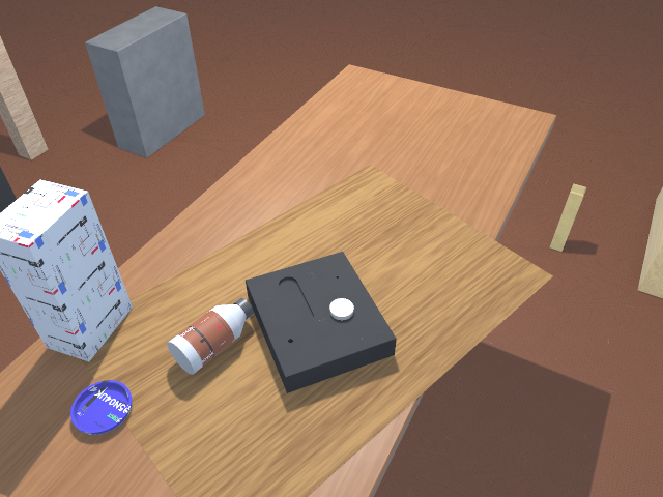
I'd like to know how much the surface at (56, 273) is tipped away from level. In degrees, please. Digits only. 90
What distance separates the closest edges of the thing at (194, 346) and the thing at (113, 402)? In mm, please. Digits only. 70
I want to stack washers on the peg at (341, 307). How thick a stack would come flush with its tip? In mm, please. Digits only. 8
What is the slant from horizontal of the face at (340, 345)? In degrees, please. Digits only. 0
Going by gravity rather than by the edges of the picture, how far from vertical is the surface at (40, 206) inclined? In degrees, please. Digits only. 90
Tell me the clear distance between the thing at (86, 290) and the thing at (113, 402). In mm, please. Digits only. 48
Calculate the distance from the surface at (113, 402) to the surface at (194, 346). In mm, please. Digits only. 128
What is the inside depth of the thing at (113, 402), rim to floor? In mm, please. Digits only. 9
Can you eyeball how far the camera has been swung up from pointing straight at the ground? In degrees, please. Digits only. 46
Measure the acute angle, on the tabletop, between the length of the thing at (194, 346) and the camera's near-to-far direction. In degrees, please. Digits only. 41
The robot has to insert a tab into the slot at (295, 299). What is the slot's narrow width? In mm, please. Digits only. 28
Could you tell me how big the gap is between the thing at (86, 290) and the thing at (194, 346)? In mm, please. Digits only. 107
